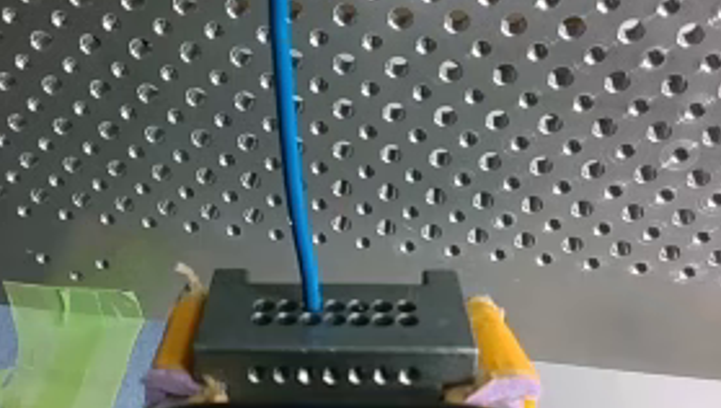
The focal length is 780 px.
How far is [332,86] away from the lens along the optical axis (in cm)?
30.3

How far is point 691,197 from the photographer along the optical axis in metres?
0.320

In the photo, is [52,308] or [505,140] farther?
[52,308]

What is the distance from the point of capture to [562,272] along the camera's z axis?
352 millimetres

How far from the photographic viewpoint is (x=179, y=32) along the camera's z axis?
0.294 meters

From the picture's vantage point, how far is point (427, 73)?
296 mm

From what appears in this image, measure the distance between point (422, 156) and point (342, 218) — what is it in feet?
0.173

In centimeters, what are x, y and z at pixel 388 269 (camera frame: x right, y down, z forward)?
(1.3, 3.1, 36.2)

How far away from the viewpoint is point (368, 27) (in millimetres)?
286

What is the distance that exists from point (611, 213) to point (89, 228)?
23.5 centimetres

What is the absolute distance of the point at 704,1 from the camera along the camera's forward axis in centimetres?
26.9

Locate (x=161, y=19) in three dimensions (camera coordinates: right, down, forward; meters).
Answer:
(-0.076, -0.070, 0.294)

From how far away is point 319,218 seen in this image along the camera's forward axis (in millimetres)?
346

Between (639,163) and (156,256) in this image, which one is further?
(156,256)

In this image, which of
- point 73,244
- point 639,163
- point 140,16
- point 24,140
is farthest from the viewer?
point 73,244

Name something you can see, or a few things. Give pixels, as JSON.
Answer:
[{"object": "blue cable", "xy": [285, 68]}]

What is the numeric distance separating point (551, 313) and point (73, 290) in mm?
238

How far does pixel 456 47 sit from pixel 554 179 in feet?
0.237
